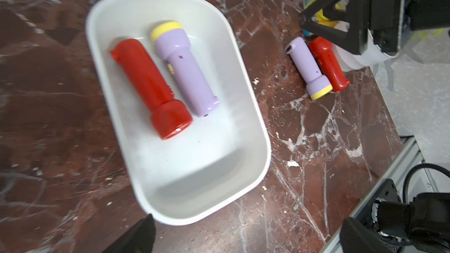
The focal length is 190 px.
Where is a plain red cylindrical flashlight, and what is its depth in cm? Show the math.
Location: (170, 116)
Opposite edges: (123, 40), (179, 132)
Apparent size = sqrt((179 - 123)^2 + (132 - 40)^2) = 108 px
Physical size ≈ 12.3 cm
Depth = focal length * physical size / apparent size = 190 * 12.3 / 108 = 21.6 cm
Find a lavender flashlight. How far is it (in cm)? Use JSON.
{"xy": [168, 36], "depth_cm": 24.7}
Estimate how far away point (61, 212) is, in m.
0.199
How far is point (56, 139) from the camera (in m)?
0.210
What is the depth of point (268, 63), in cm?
38.3
